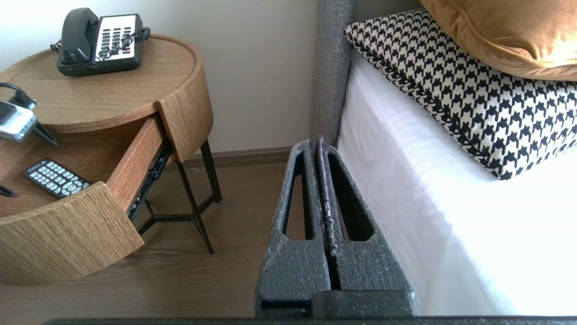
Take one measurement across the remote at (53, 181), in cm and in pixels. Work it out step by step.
Actual size ~ 5.0 cm
Edges: (48, 191), (63, 166)
Size in pixels = sqrt((63 - 48)**2 + (191 - 166)**2) = 29 px
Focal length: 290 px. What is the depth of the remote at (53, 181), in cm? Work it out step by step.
Distance = focal length * actual size / size in pixels = 290 * 5.0 / 29 = 50.0 cm
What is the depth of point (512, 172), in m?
0.377
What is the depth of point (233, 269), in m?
0.929
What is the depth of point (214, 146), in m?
1.211
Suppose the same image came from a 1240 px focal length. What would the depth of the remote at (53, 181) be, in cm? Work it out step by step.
Distance = focal length * actual size / size in pixels = 1240 * 5.0 / 29 = 213.8 cm
